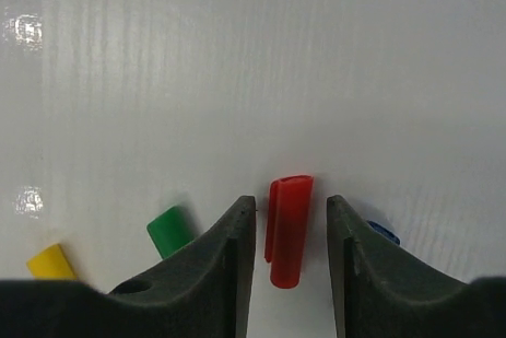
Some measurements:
Query: If I stand where the camera is, which way do I move my hand to go from the green cap seen at (168, 231) to the red cap seen at (289, 231), left or right?
Result: right
Query: If a person looks straight into the lens, is the green cap seen at (168, 231) on their right side relative to the red cap seen at (289, 231)?
Result: yes
